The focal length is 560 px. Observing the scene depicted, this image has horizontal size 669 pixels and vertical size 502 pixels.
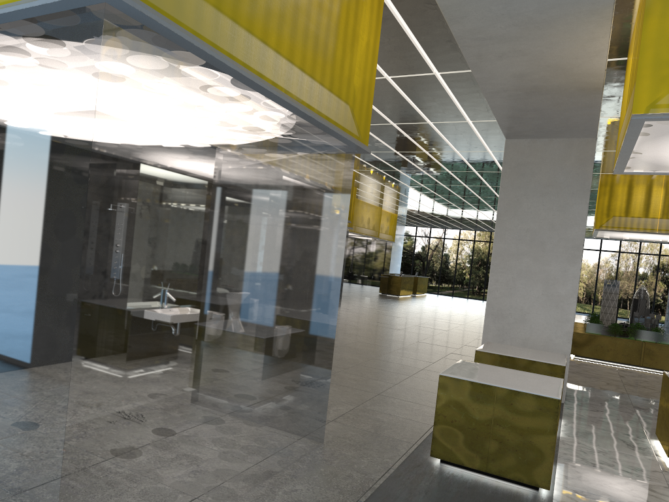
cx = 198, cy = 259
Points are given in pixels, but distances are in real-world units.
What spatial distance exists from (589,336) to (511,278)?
8552 millimetres

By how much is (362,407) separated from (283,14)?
6675 mm

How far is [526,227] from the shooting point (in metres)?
11.7

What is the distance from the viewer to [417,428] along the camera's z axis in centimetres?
849

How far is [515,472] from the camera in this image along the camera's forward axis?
648 cm

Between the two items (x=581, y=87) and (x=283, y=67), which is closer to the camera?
(x=283, y=67)

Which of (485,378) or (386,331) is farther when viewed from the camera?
(386,331)

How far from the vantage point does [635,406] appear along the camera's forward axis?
1163cm

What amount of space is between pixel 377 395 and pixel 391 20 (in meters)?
6.37

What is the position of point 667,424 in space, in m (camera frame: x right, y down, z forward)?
(6.99, 2.46, 8.33)

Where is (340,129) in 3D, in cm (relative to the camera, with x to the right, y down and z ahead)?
(164, -150, 643)

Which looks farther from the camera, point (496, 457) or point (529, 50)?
point (529, 50)

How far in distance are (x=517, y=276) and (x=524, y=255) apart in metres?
0.46

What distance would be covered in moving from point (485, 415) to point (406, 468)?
3.73 feet

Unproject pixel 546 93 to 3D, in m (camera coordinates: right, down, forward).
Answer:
(5.45, -2.61, 8.74)

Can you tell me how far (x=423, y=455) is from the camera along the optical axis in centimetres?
732

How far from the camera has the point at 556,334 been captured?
11.4 meters

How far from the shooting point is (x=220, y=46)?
14.0ft

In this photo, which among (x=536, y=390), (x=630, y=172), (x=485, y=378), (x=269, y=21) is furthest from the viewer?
(x=630, y=172)

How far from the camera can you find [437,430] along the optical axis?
6.97 m

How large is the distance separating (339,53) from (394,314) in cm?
2259

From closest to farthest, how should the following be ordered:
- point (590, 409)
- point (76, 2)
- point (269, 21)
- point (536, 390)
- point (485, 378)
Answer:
point (76, 2)
point (269, 21)
point (536, 390)
point (485, 378)
point (590, 409)

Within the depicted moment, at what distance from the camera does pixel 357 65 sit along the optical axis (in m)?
6.66
